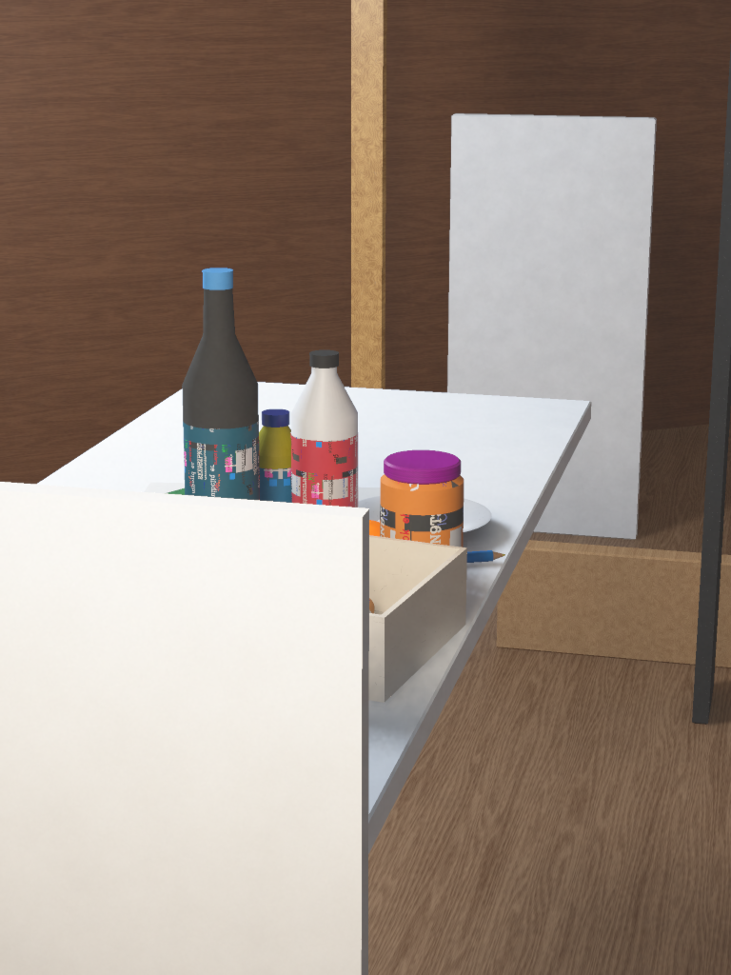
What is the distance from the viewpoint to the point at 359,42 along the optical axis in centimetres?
423.6

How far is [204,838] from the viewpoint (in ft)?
4.083

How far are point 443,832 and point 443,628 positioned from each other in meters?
1.452

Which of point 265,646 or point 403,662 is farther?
point 403,662

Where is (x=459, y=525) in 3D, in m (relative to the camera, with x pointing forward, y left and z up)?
(1.691, -0.089, -0.036)

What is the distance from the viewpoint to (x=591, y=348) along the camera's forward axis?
4.408 meters

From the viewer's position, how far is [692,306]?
5539 millimetres

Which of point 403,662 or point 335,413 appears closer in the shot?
point 403,662

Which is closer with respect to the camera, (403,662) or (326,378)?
(403,662)

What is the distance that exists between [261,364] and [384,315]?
2.292ft

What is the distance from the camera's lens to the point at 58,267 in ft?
15.553

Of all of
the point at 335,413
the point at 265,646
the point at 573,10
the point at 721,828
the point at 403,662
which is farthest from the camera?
the point at 573,10

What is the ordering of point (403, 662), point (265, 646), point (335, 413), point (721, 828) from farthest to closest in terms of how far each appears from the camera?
point (721, 828) → point (335, 413) → point (403, 662) → point (265, 646)

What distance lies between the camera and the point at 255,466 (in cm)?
179.2

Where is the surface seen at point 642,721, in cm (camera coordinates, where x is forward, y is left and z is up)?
(342.6, -53.0, -44.8)

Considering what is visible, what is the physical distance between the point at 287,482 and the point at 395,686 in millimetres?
431

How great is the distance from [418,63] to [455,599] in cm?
359.7

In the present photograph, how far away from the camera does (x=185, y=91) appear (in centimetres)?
475.0

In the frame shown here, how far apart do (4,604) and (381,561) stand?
513 millimetres

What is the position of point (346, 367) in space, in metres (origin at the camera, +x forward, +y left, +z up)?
(5.139, 0.053, 0.346)

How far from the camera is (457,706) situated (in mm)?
3491

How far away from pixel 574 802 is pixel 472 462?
107.5cm

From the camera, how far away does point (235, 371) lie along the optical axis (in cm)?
175.5
